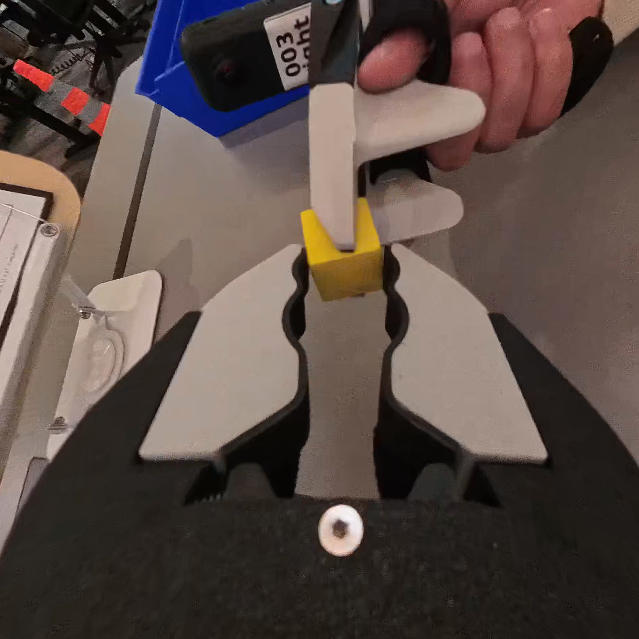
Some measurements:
Estimate how far from the lens the wooden board at pixel column 62, row 199 is. Round it. Answer: Maybe 0.36 meters.
Find out if the grey table at pixel column 594, row 312 is farther than 0.1 meters from the camera
(yes/no) Answer: yes
Between the spot at pixel column 114, row 341 and the spot at pixel column 423, row 60, which is at greater depth? Answer: The spot at pixel column 114, row 341 is the more distant one.
What distance separates the yellow cube at pixel column 342, row 272 from the camera? Round it. Answer: 0.12 meters or so.
Give the depth of the spot at pixel column 600, row 109 relative to the camera. Round it. Answer: That's 0.22 meters.
